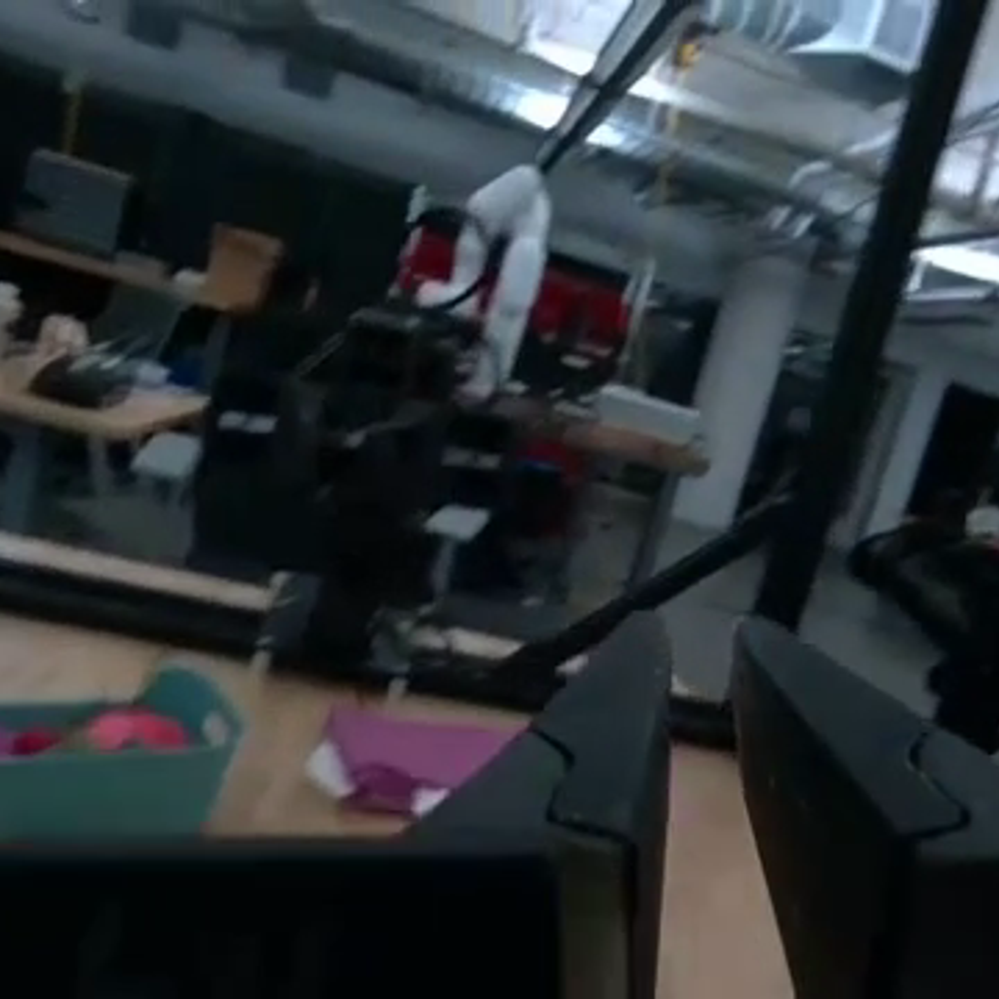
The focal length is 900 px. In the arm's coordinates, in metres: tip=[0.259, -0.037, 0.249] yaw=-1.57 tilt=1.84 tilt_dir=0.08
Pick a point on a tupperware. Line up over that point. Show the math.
Tupperware: pixel (51, 800)
Where the gripper would land: below the picture
Gap right in the picture ≈ -0.219 m
Gap up in the picture ≈ 0.289 m
Picture right, in the arm's axes = (cos(yaw), sin(yaw)) = (cos(-1.57), sin(-1.57)) = (0.001, -1.000)
Picture up, in the arm's axes = (-sin(yaw), cos(yaw)) = (1.000, 0.001)
Move = gap right × picture right + gap up × picture up = -0.219 × (0.001, -1.000) + 0.289 × (1.000, 0.001) = (0.289, 0.219) m
Goal = tip + move = (0.259, -0.037) + (0.289, 0.219) = (0.548, 0.182) m
Distance to move = √(0.289² + 0.219²) = 0.363 m
Lined up to begin with (within 0.02 m)? 0.363 ≥ 0.02, so no
